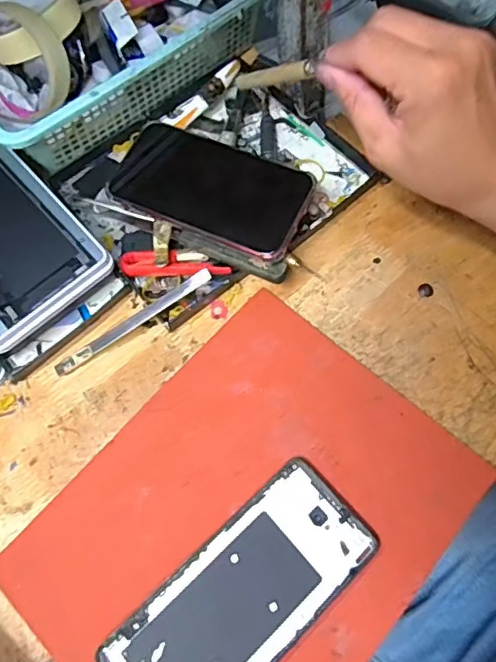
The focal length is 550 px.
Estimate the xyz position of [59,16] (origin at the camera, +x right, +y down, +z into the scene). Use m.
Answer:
(-0.143, -0.240, 0.410)

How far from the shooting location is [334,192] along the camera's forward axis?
1.396 feet

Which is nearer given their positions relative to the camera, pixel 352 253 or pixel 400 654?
pixel 352 253

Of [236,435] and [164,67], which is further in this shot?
[164,67]

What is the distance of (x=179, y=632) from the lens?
0.316m

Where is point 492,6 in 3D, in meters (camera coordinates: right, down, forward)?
(0.280, -0.372, 0.593)

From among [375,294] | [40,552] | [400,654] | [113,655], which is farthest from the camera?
[400,654]

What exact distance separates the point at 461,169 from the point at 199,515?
258 mm

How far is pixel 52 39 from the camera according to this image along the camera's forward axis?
15.51 inches

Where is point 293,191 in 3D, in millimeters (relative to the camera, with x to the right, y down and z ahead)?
(33, -101, 387)

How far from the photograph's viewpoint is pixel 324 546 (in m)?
0.326

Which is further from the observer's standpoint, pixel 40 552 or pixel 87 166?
pixel 87 166

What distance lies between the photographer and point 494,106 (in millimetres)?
280

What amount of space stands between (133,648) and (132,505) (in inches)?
3.00

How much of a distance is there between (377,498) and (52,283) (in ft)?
0.844

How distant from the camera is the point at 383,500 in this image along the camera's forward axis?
33.5 centimetres

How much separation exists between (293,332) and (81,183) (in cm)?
21.6

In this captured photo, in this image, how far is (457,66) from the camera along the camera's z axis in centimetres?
26.0

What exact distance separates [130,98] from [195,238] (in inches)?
5.27

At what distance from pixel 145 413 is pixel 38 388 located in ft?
0.261

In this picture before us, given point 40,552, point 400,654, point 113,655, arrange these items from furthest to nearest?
point 400,654 → point 40,552 → point 113,655

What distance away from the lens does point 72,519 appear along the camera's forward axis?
354 mm

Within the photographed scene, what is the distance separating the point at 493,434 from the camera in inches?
13.78
